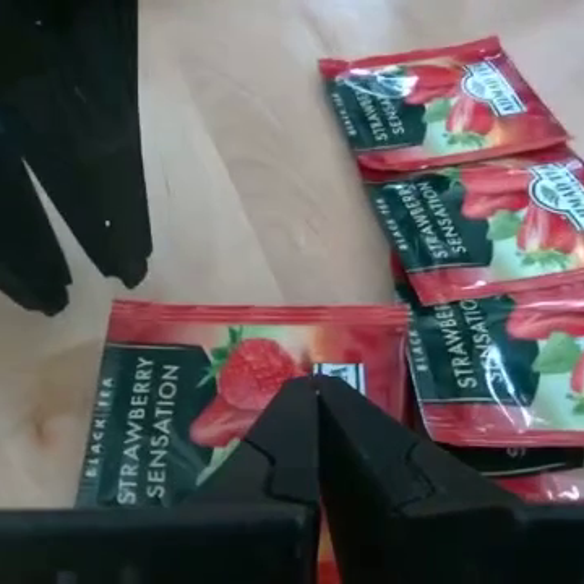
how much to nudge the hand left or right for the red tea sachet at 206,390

23 millimeters to the left, roughly.

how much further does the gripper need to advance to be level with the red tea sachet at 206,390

Still 16 millimeters.

